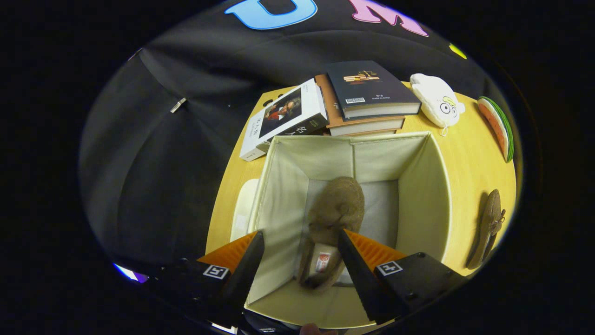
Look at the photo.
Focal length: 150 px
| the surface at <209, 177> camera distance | 699 mm |
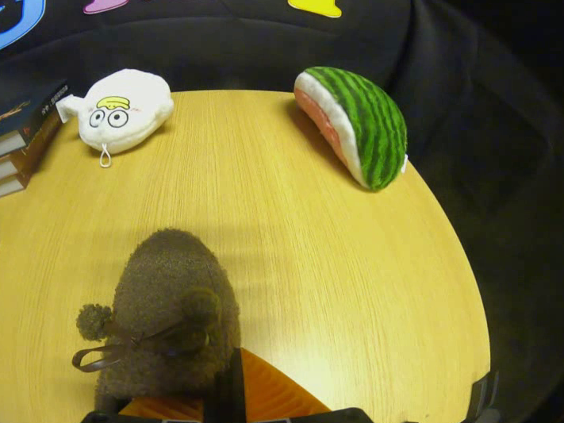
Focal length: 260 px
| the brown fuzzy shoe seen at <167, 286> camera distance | 122 mm |
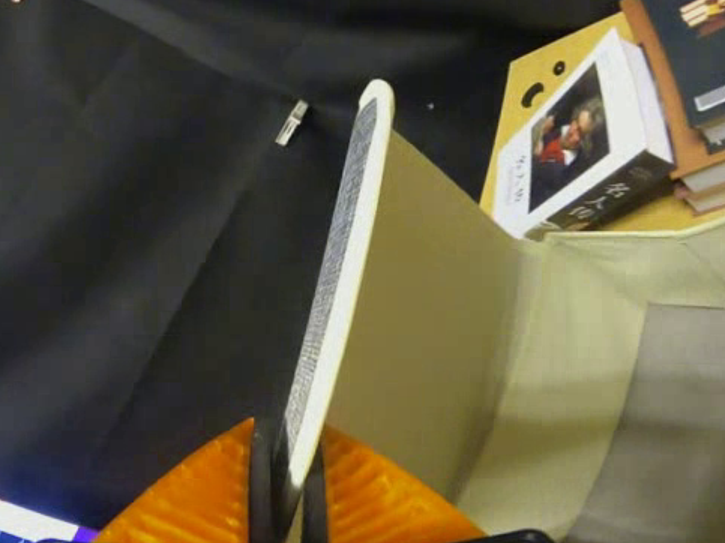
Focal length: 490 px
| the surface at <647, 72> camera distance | 369 mm |
